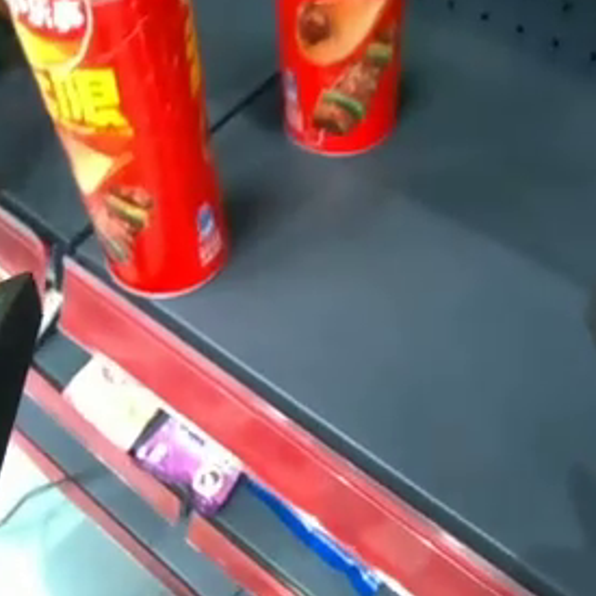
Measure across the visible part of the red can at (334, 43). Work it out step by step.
Actual size ~ 6.0 cm
Endpoints: (280, 43), (399, 43)
Size in pixels = 399 - 280 = 119 px
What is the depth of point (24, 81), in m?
0.478
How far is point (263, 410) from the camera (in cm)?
32.6
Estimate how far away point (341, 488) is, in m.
0.307
